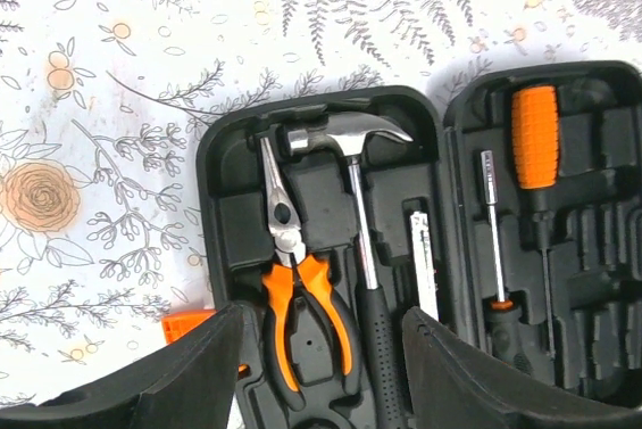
Q1. Sorting the fat orange-handled screwdriver at x=535, y=118 and the thin shaft at x=353, y=163 by pixel x in descending order, which comes first, the fat orange-handled screwdriver at x=535, y=118 or the thin shaft at x=353, y=163?
A1. the fat orange-handled screwdriver

Q2. Along the image's horizontal, which way should someone push the thin shaft at x=353, y=163 to move it toward the fat orange-handled screwdriver at x=535, y=118, left or right?
A2. right

